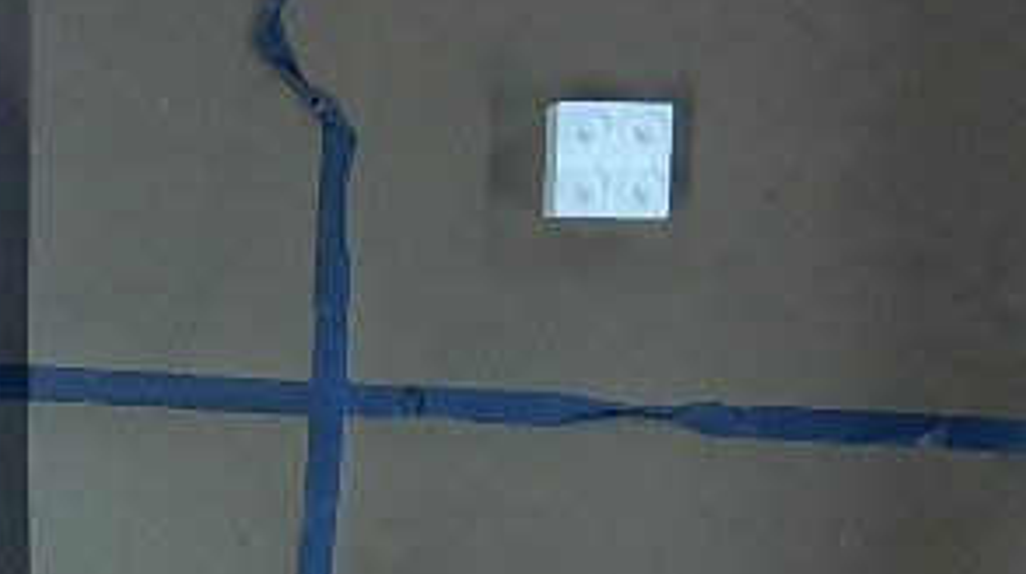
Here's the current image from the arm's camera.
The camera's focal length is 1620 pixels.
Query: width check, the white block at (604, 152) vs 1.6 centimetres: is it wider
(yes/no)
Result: Yes
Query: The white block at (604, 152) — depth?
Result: It's 0.448 metres away.
